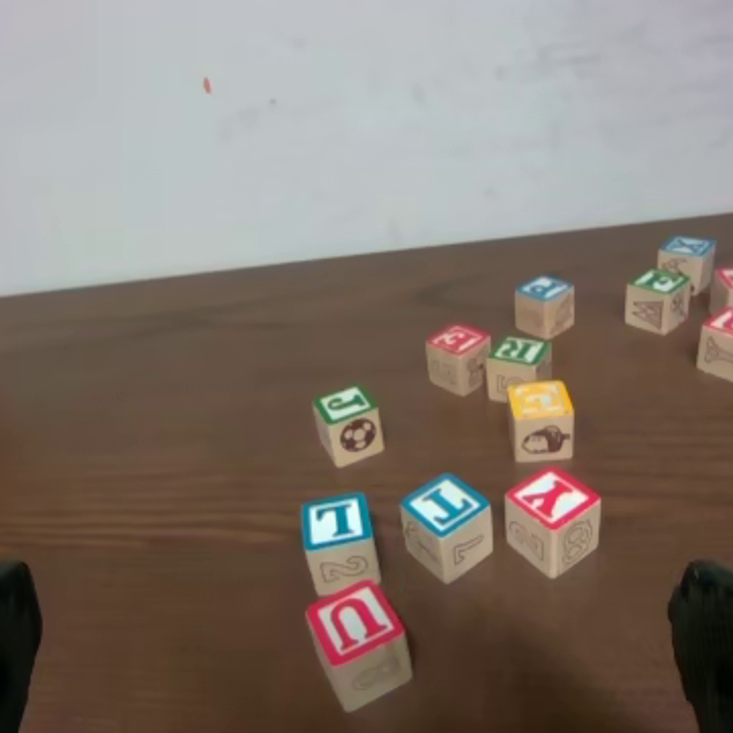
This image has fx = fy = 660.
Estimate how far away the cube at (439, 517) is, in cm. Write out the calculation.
True size: about 4.1 cm
Edges: (415, 494), (480, 558)
Apparent size = sqrt((480 - 415)^2 + (558 - 494)^2) = 91 px
Distance = focal length * true size / apparent size = 660 * 4.1 / 91 = 29.7 cm
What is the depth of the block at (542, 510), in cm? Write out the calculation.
True size: about 4.2 cm
Edges: (515, 487), (590, 551)
Apparent size = sqrt((590 - 515)^2 + (551 - 487)^2) = 99 px
Distance = focal length * true size / apparent size = 660 * 4.2 / 99 = 28.0 cm
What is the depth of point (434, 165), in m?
0.570
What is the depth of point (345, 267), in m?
0.599
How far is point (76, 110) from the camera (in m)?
0.576
